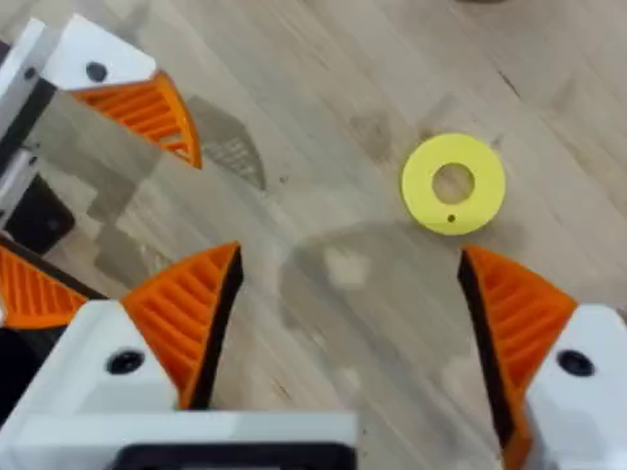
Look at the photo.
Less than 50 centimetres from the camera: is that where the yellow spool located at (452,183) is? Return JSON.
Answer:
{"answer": true}
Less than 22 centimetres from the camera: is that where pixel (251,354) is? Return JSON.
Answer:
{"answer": false}
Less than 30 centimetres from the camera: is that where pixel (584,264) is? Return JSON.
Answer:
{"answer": false}
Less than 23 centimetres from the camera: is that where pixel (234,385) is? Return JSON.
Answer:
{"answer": false}
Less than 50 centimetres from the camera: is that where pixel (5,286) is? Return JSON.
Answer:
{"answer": true}
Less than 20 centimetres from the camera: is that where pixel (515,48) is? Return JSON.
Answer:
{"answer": false}
